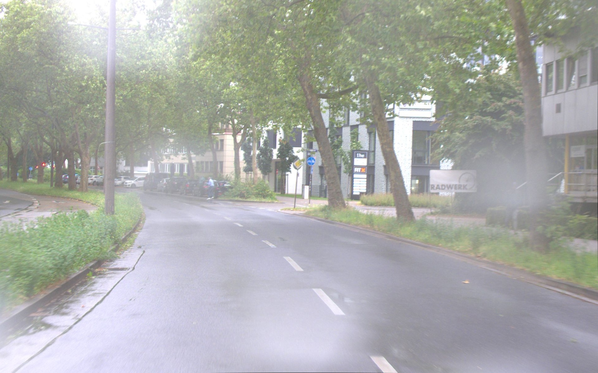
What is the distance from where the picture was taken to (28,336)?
34.1ft

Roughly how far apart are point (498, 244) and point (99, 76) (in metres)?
51.1

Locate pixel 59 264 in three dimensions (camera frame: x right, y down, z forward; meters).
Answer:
(-2.99, 1.03, 13.46)

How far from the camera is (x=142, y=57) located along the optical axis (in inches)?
3024

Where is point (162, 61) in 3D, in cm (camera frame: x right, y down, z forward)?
(-934, -843, 7427)

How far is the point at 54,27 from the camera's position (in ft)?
230

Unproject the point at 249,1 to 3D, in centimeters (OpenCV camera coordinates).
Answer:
(-132, -499, 2947)

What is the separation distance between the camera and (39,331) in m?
12.5

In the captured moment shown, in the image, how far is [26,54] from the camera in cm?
7240

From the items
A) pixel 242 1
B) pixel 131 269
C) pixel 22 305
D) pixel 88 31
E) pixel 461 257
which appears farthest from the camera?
pixel 88 31

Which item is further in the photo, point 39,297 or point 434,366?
point 39,297

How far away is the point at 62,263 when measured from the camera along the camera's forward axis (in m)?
13.9

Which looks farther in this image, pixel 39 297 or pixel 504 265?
pixel 504 265

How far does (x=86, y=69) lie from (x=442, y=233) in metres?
48.8

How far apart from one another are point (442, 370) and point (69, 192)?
73031 millimetres

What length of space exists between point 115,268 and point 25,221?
3355 millimetres

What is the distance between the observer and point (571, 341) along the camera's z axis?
10.9m

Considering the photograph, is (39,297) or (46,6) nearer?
(39,297)

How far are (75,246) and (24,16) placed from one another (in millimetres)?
61411

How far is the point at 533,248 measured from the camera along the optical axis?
20.0m

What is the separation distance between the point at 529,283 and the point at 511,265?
249 centimetres

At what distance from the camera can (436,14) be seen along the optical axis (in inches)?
1167

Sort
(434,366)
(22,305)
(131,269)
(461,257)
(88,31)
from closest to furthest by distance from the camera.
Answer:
(434,366)
(22,305)
(131,269)
(461,257)
(88,31)
